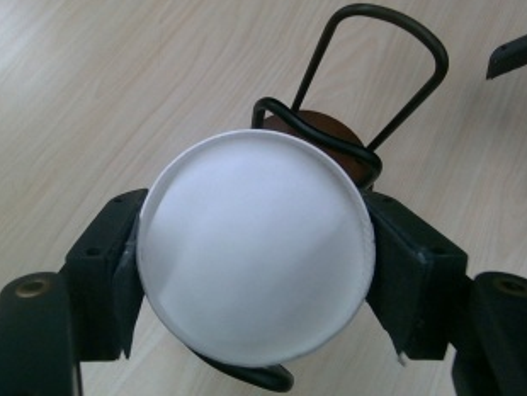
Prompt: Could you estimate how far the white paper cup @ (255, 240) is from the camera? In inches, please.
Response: 3.3

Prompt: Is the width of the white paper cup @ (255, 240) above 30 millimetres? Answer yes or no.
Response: Yes

